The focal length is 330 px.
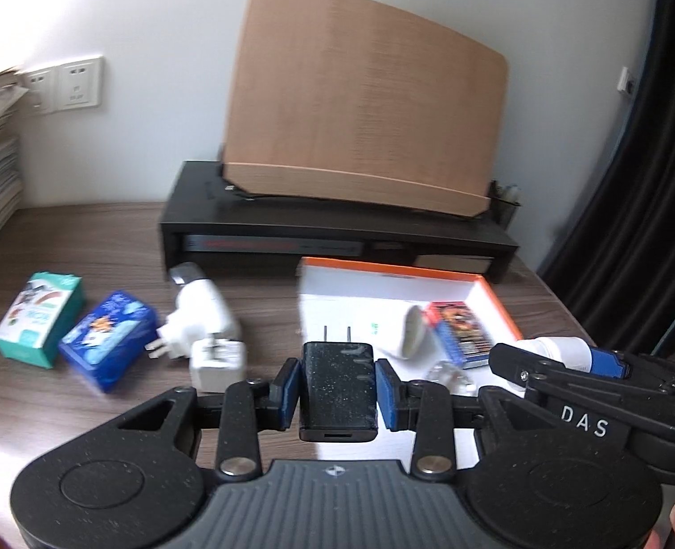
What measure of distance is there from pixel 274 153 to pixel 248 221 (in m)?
0.096

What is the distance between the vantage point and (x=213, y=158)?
0.476m

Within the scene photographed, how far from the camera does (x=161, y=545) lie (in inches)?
1.34

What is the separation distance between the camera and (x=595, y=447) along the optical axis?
0.051m

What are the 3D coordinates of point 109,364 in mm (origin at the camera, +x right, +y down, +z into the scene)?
(-188, 72, 219)

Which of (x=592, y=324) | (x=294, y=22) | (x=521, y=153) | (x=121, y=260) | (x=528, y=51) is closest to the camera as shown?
(x=294, y=22)

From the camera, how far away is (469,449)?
0.244m

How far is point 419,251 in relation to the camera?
0.456 meters

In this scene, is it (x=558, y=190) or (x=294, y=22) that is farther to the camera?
(x=558, y=190)

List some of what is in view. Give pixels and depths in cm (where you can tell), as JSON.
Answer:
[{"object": "orange-rimmed white box", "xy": [495, 299]}, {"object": "blue box", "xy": [110, 339], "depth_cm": 22.7}, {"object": "white plug-in lamp", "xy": [201, 307], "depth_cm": 26.2}, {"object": "white charger cube", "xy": [217, 361], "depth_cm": 23.1}, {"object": "black plug charger", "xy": [338, 388], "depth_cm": 13.5}, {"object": "teal box", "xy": [38, 328]}]

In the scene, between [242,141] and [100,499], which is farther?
[242,141]

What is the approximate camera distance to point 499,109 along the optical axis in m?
0.423

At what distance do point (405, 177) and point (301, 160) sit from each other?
0.142 meters

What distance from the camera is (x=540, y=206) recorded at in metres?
0.726

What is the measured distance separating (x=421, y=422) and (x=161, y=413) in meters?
0.073

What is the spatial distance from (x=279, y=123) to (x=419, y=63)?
0.670 feet

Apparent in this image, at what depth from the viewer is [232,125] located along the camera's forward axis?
34.1 cm

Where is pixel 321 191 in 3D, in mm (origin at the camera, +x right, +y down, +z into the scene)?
(-19, -99, 391)
